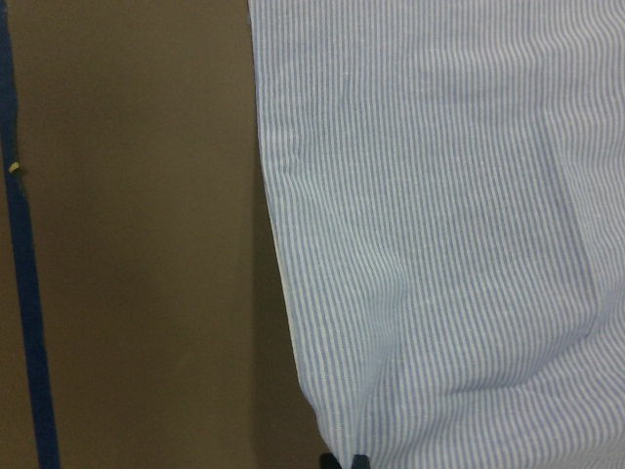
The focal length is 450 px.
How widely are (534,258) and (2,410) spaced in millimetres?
256

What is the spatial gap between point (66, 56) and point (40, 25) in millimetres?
18

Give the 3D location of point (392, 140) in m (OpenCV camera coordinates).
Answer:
(0.038, -0.046, 0.216)

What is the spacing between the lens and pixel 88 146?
20.7 centimetres

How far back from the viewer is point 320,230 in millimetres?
203

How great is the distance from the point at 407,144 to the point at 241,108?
79 millimetres

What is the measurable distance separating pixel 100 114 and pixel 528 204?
0.203m

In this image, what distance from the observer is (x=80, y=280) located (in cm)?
20.8

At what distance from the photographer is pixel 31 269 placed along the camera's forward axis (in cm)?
20.7

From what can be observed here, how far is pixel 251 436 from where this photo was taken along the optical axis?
0.677ft

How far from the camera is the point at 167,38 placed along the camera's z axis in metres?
0.206

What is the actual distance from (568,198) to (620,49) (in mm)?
74

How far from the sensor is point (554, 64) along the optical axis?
0.211 m

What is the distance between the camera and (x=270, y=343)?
0.205 metres

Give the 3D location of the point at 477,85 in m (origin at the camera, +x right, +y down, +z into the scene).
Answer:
(0.076, -0.070, 0.211)

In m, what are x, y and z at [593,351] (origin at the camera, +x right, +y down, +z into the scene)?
(0.131, 0.053, 0.211)

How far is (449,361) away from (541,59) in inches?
5.72

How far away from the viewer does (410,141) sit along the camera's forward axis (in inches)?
8.49
